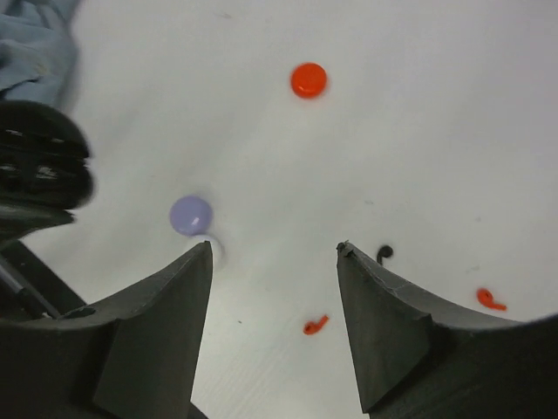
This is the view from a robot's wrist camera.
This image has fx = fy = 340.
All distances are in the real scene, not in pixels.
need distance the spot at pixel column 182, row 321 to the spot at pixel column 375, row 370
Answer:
Roughly 57 mm.
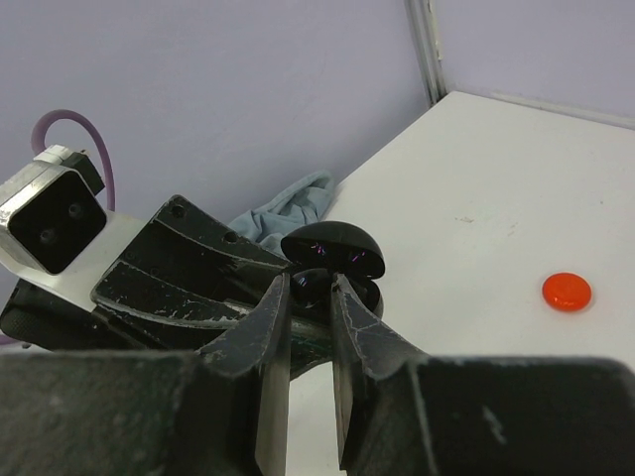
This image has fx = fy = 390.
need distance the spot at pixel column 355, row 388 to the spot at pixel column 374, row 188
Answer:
Roughly 679 mm.
